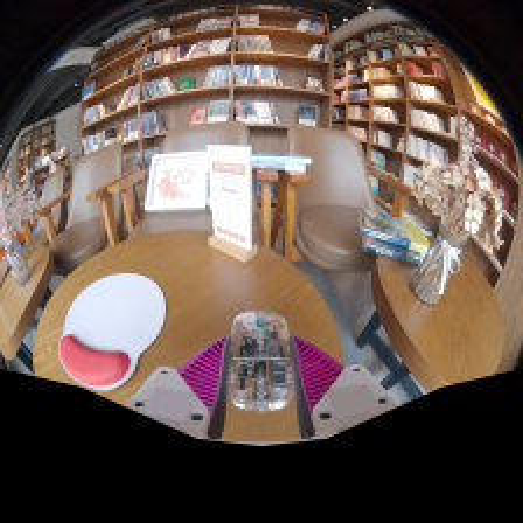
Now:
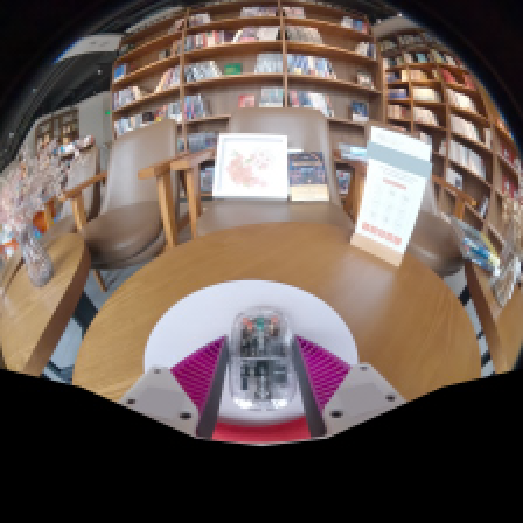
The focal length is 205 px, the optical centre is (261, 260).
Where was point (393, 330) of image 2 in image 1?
[204, 311]
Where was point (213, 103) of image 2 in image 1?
[168, 118]
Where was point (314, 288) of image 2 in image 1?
[159, 278]
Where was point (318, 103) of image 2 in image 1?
[262, 112]
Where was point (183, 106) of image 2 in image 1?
[140, 123]
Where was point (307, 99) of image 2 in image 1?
[252, 108]
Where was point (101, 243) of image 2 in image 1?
[64, 253]
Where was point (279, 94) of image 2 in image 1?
[225, 106]
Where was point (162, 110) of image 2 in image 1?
[122, 127]
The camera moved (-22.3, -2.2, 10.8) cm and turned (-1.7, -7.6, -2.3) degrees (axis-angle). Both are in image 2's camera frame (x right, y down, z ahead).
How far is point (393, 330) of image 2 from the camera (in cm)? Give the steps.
Same point in image 1: (204, 311)
Lens distortion: too large to triangulate
Depth ≈ 21.2 cm
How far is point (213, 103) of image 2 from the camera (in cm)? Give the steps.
Same point in image 1: (168, 118)
Lens distortion: too large to triangulate
Depth ≈ 151.7 cm
